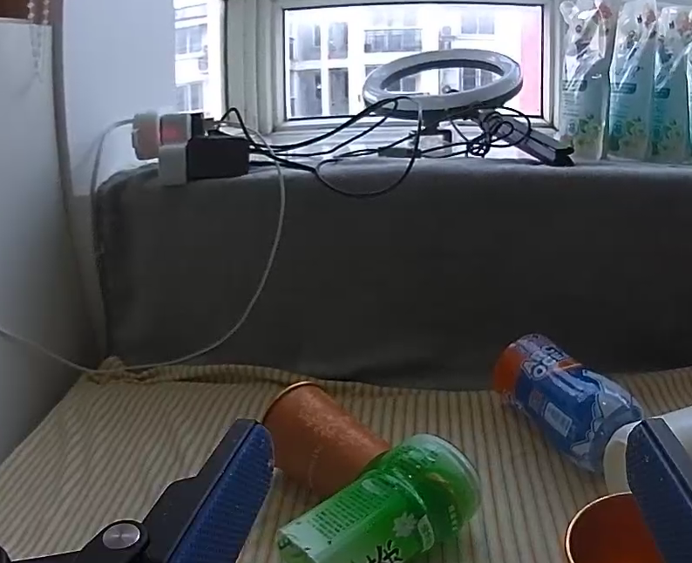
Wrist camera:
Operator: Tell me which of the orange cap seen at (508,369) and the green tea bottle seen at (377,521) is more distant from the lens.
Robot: orange cap
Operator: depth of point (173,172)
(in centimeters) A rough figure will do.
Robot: 53
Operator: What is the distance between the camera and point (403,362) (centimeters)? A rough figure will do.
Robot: 54
